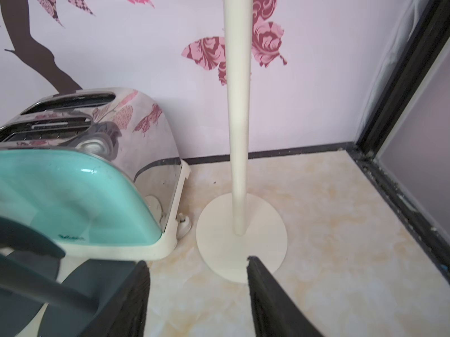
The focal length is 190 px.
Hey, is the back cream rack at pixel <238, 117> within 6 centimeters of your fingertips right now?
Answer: No.
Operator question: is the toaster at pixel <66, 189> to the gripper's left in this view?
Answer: Yes.
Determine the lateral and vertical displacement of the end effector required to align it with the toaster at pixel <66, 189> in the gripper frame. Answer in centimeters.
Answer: Left by 14.2 centimeters, down by 2.7 centimeters.
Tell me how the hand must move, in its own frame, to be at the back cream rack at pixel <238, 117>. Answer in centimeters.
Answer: Right by 3.5 centimeters, up by 4.6 centimeters, forward by 10.6 centimeters.
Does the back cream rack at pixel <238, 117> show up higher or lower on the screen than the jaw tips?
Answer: Higher.
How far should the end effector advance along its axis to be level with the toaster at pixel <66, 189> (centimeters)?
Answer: 10.5 centimeters.
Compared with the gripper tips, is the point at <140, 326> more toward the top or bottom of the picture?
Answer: Bottom.
